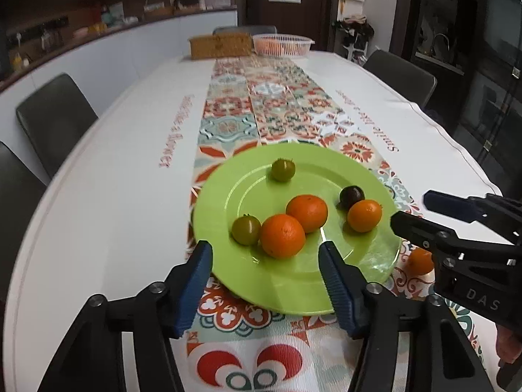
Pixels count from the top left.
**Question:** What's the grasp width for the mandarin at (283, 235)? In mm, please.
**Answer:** About 39 mm.

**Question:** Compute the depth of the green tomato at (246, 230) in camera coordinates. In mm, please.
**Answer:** Somewhere near 195 mm.

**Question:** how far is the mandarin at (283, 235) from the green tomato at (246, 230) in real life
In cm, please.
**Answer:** My estimate is 3.6 cm.

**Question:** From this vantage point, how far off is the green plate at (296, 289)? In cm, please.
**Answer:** Somewhere near 16.8 cm.

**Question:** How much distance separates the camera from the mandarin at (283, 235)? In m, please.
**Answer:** It's 0.179 m away.

